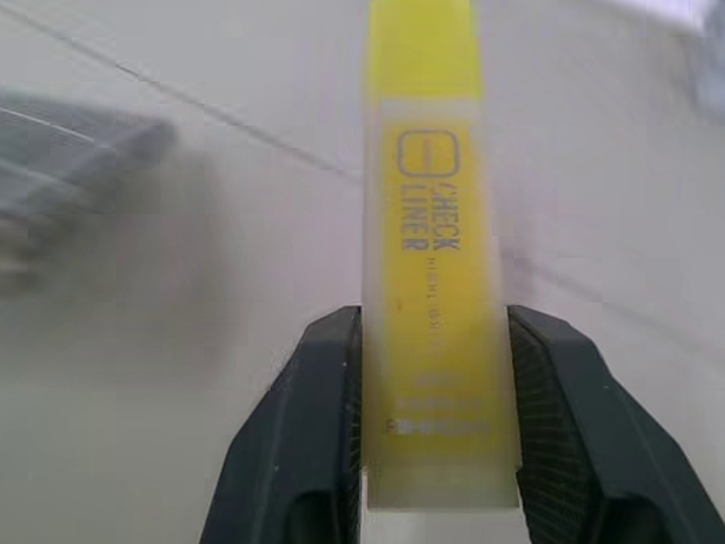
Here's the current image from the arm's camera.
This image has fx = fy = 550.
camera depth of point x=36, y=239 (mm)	178
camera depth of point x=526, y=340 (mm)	79
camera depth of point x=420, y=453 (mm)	77
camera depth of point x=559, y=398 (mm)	66
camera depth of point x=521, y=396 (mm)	79
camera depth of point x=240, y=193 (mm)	219
